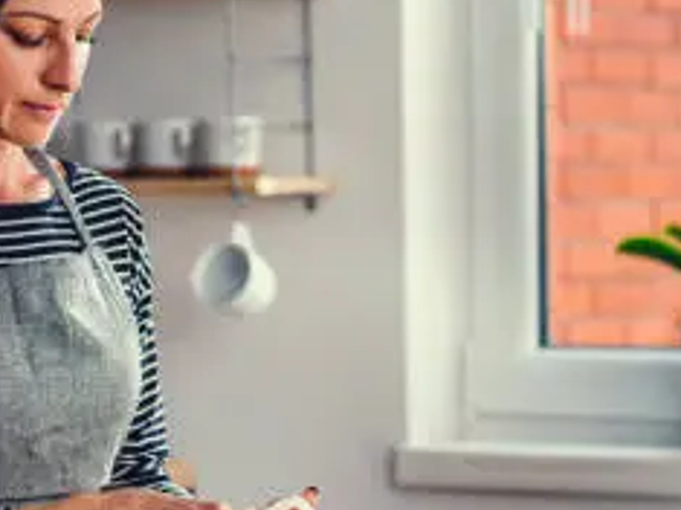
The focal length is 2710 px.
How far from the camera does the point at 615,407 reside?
4221mm

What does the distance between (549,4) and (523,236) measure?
0.37 m

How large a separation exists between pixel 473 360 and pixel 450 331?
6 cm

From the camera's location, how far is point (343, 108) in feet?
13.9

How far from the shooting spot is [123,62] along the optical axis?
4.43m

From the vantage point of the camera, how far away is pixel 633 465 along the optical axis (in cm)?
398

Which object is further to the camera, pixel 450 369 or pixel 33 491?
pixel 450 369

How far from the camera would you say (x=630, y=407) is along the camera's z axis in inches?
166

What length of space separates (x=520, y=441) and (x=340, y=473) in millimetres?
290

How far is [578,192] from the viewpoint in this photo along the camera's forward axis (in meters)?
4.27

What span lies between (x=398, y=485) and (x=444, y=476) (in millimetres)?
91

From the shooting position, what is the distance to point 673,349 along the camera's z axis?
4214mm

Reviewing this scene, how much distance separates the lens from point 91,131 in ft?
14.0

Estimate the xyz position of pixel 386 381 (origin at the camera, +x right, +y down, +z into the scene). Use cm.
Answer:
(7, 20, 420)

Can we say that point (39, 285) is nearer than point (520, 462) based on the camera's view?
Yes

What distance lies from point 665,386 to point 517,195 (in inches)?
15.1

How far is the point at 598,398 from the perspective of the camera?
4.24 metres

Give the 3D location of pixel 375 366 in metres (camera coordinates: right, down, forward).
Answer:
(0.05, 0.17, 4.21)

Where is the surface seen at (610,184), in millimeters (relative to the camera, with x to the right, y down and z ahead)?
(420, -110, 4248)

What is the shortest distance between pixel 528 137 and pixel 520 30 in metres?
0.17
